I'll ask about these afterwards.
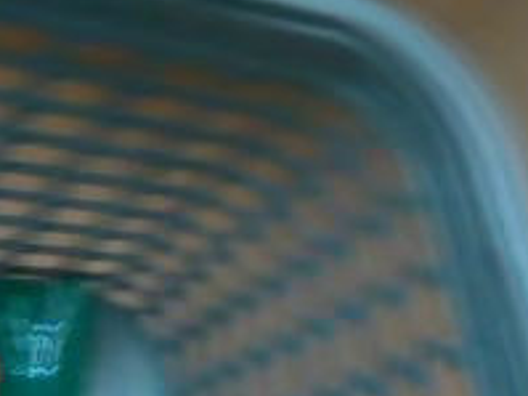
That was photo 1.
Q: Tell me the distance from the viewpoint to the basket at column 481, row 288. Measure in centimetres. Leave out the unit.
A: 34.6
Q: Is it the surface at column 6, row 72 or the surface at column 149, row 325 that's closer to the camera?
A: surface at column 6, row 72
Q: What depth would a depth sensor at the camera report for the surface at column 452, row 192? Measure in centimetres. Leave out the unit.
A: 35.9
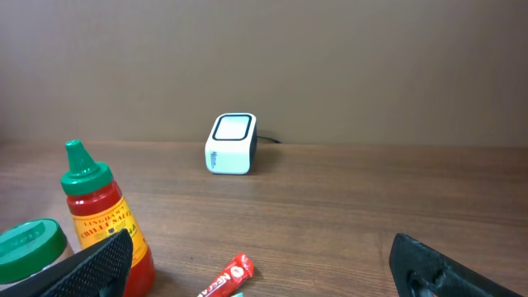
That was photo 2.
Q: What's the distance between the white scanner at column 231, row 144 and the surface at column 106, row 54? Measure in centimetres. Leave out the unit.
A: 41.0
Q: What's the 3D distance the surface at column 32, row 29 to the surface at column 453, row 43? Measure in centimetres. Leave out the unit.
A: 94.4
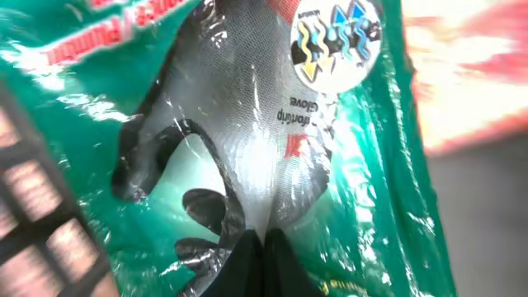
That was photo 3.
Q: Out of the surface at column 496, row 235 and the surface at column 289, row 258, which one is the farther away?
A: surface at column 496, row 235
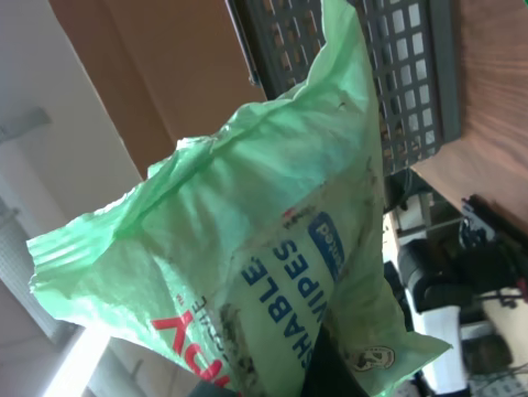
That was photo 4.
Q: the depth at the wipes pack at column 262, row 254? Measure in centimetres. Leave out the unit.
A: 7.2
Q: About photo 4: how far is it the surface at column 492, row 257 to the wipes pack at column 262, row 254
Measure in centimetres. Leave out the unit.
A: 46.0
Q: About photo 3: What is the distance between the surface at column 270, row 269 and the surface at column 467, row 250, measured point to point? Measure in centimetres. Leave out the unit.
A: 15.3
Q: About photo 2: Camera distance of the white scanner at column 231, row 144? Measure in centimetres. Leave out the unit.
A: 51.3
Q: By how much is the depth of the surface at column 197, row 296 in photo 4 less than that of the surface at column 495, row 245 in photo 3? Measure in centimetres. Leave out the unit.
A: 9.2
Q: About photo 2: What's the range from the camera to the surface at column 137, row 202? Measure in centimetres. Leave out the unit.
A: 46.2
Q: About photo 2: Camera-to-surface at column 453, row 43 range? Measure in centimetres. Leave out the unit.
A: 49.5
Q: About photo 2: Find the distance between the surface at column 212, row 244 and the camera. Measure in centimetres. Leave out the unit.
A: 35.8
